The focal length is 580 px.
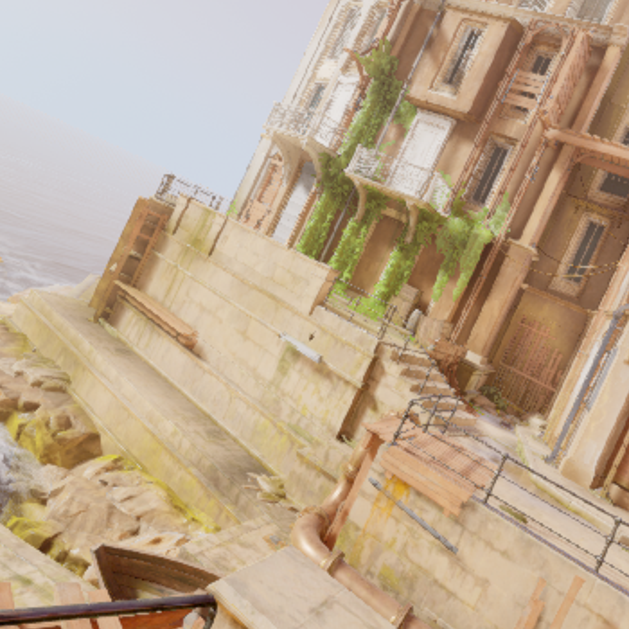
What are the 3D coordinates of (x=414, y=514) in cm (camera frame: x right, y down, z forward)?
(189, 360, 1083)

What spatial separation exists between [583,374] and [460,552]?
9301 mm

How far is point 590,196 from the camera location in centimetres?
2030

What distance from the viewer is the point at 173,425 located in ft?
55.1

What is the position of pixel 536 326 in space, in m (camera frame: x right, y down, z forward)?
(8.21, 0.37, 20.52)

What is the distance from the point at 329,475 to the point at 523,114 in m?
14.8

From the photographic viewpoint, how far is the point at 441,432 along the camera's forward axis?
14.1m

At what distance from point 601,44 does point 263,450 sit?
17843 mm

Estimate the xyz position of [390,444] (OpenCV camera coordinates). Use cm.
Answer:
(154, 245, 1134)

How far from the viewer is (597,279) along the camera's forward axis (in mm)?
19747

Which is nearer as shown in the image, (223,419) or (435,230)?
(223,419)

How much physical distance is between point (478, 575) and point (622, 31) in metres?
18.1

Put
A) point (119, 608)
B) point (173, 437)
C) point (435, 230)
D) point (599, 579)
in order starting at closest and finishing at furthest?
point (119, 608) → point (599, 579) → point (173, 437) → point (435, 230)

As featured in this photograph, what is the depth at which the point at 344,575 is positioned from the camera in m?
10.7

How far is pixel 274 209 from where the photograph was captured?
25.9 meters

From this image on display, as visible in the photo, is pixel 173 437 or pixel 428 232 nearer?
pixel 173 437

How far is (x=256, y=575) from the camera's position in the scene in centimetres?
244

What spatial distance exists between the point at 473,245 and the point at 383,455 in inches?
434

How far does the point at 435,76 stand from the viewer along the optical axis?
70.1 ft

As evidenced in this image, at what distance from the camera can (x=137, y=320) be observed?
21633 millimetres

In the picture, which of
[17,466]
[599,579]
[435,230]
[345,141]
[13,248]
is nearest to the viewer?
[599,579]

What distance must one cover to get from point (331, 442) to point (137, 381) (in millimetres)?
6885
